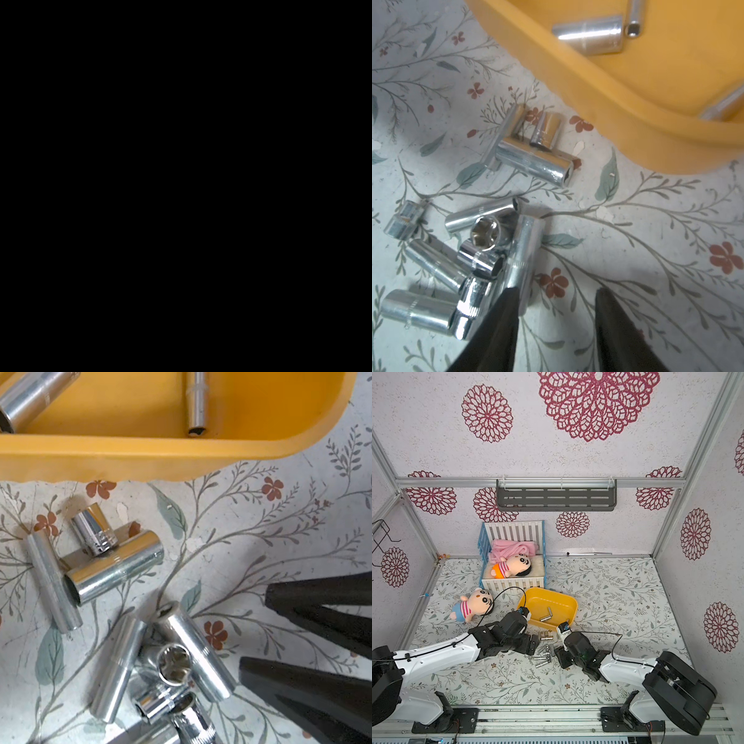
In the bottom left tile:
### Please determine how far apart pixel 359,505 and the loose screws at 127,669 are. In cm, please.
17.3

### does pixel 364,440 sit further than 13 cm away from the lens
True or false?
true

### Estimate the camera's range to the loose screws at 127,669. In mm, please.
172

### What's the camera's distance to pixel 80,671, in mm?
164

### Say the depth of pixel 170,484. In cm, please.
20.0

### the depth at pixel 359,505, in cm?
26.5

